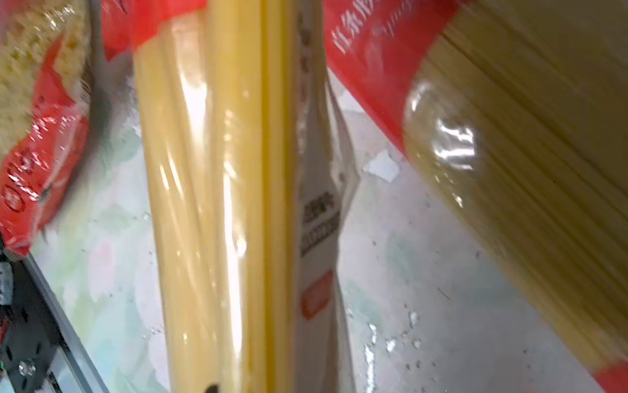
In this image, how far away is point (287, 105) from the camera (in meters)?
0.06

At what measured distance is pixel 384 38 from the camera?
0.18m

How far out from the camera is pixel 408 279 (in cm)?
21.0

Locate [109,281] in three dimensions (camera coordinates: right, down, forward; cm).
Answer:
(-15.2, 5.9, 32.0)

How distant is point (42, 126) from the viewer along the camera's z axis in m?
0.27

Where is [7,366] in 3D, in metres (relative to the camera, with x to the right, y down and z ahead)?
(-0.270, 0.140, 0.374)

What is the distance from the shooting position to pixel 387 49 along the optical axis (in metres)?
0.18

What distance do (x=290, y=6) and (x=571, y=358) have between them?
0.568ft

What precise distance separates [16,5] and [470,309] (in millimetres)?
364

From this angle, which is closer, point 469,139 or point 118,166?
point 469,139

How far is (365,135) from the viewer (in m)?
0.22

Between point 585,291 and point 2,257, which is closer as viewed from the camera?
point 585,291

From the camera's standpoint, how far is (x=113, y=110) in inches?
12.81

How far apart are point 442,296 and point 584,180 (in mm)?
71

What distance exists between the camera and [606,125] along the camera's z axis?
154 millimetres

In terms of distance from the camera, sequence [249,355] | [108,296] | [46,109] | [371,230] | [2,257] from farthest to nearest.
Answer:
[2,257] → [108,296] → [46,109] → [371,230] → [249,355]

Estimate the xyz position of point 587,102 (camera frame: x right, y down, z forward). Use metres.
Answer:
(0.086, -0.029, 0.157)

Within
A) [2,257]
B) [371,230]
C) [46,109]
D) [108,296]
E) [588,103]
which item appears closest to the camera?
[588,103]

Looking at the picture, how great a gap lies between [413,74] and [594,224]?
0.07 meters

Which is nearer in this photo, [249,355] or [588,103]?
[249,355]

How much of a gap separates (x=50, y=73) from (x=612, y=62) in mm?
284

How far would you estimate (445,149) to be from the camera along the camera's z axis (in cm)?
17.9

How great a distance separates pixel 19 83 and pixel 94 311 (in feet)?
0.57
